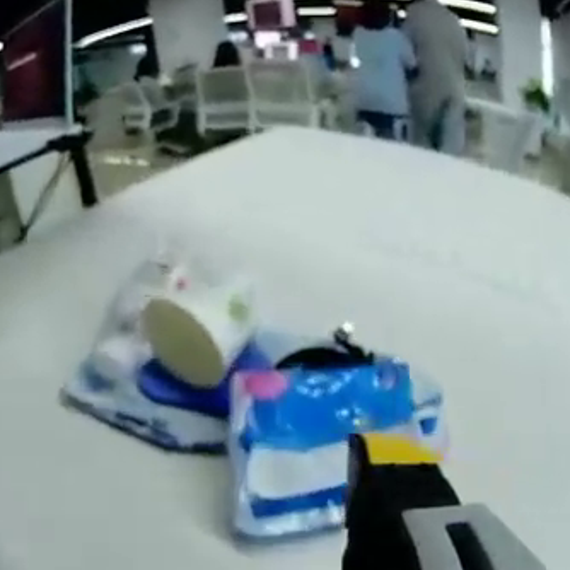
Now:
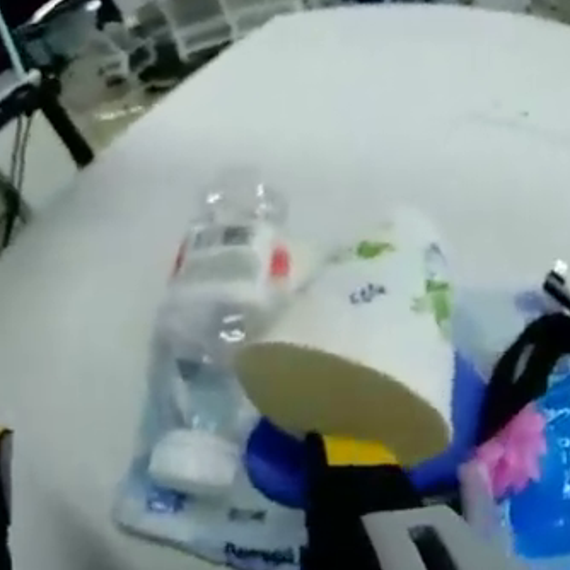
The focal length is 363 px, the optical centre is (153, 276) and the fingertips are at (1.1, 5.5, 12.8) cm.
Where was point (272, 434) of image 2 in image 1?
[156, 365]
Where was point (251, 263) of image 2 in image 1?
[166, 281]
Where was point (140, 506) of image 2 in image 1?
[78, 386]
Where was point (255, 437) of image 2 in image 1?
[148, 365]
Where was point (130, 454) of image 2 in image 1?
[77, 367]
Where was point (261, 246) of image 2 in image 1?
[174, 277]
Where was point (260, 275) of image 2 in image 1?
[168, 287]
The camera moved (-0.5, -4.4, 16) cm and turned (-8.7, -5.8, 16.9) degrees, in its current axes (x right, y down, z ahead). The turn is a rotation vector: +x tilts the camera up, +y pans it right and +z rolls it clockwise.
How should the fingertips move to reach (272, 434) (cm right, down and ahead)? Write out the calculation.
Same point in image 1: (156, 365)
Lens distortion: too large to triangulate
Estimated depth: about 13.4 cm
Right of the camera: about 4.9 cm
Down from the camera: about 6.5 cm
Offset = (right, down, depth) - fingertips = (4.9, 6.5, 13.4) - (1.1, 5.5, 12.8) = (3.8, 1.0, 0.6) cm
Between the fingers? maybe
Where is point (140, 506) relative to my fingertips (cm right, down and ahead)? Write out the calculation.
Same point in image 1: (78, 386)
Lens distortion: too large to triangulate
Estimated depth: about 13.6 cm
Right of the camera: about -0.6 cm
Down from the camera: about 10.0 cm
Offset = (right, down, depth) - fingertips = (-0.6, 10.0, 13.6) - (1.1, 5.5, 12.8) = (-1.7, 4.5, 0.8) cm
Between the fingers? no
